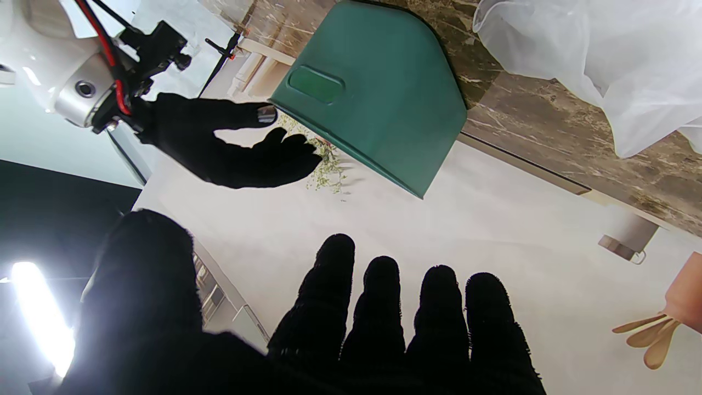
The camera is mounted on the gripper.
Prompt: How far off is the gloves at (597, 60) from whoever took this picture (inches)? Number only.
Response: 6.5

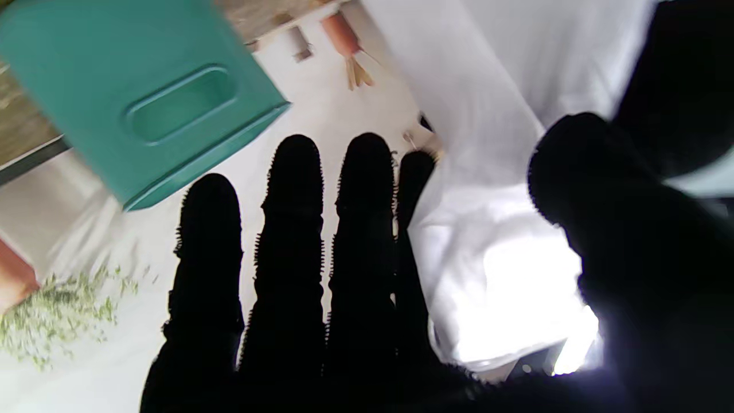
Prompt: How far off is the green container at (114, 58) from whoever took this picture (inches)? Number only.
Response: 8.1

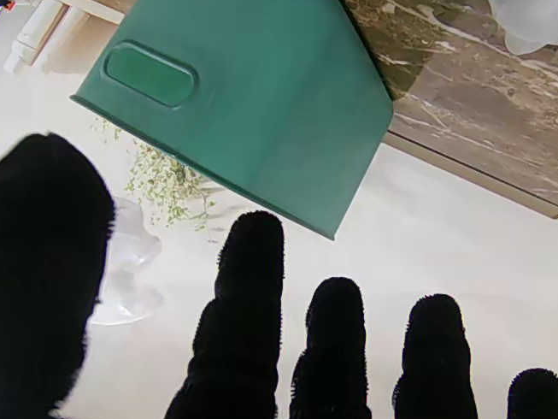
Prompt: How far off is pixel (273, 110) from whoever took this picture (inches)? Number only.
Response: 12.1

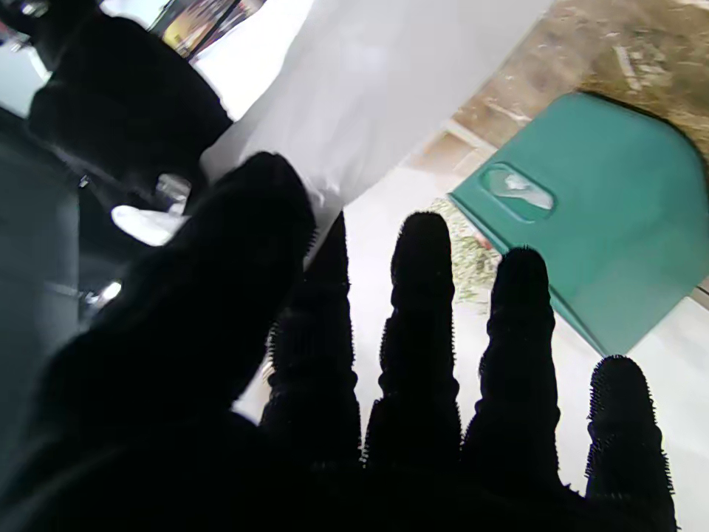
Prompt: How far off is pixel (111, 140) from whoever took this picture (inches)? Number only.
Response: 6.5

